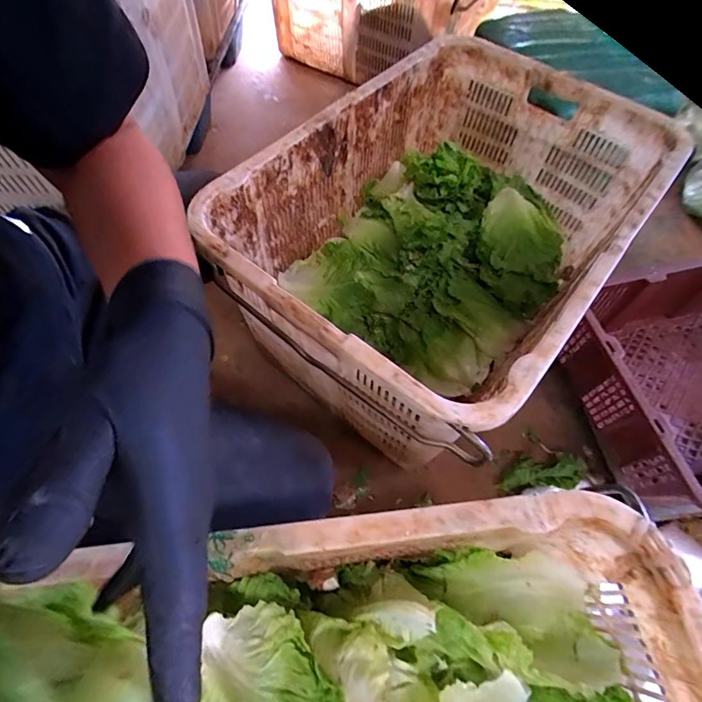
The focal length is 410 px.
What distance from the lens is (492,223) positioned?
0.771 m

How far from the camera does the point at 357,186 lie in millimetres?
854

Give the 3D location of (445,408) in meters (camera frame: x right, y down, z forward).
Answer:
(0.093, 0.057, 0.404)

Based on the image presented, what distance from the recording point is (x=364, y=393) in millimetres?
519

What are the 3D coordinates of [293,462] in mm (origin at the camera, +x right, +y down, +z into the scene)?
(-59, 115, 421)

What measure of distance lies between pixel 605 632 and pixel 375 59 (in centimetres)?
158.3

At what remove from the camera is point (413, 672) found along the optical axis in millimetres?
405

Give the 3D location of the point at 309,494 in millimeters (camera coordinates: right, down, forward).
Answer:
(-40, 140, 400)

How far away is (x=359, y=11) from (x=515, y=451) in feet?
4.574

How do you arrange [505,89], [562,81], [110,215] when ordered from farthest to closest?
[505,89], [562,81], [110,215]

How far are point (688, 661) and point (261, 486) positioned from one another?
0.367 meters

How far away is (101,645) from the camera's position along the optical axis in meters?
0.191

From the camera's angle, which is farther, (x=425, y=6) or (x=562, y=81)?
(x=425, y=6)

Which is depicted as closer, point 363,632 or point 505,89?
point 363,632

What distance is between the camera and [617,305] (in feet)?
2.403

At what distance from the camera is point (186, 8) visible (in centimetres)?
89.8

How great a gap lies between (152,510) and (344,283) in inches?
25.93

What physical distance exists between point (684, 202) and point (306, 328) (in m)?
1.262

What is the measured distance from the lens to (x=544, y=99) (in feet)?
2.761

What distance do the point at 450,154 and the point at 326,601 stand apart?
2.355 ft

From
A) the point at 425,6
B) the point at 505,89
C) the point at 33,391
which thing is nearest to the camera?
the point at 33,391

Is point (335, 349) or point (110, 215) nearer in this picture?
point (110, 215)

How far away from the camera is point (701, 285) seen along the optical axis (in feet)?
2.472
